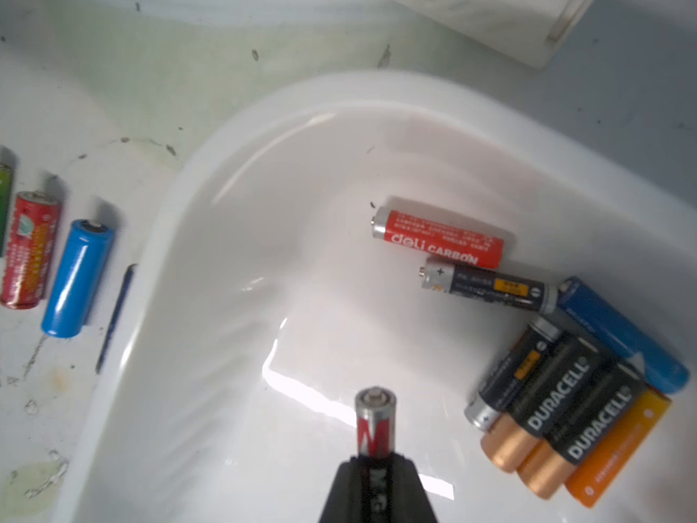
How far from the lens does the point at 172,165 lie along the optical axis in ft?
0.496

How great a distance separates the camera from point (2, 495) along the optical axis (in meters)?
0.206

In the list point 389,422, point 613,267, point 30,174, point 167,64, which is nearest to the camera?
point 389,422

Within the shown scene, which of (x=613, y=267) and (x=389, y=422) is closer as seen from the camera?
(x=389, y=422)

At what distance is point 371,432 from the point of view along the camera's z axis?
85 mm

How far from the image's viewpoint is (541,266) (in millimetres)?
118

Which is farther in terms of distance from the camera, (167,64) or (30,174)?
(30,174)

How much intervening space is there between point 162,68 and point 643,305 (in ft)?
0.633

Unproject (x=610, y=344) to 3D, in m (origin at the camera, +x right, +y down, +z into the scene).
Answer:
(0.084, 0.025, 0.110)

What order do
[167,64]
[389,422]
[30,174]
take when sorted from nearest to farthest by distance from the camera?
[389,422]
[167,64]
[30,174]

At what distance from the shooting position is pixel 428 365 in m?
0.131

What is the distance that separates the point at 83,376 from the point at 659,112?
254 mm

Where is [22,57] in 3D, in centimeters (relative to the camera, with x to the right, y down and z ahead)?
(-14.0, -8.2, 16.2)

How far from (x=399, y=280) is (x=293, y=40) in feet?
0.294

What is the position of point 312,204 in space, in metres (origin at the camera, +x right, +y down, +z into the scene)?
(-0.013, -0.020, 0.137)

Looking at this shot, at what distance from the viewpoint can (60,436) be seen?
18.9 cm

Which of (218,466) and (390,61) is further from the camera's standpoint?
(218,466)

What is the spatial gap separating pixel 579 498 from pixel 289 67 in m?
0.173

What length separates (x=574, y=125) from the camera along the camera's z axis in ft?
0.364

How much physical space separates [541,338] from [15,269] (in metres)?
0.216

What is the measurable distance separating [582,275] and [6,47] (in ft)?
0.812

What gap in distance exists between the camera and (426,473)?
5.42 inches

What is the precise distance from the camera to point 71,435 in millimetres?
187
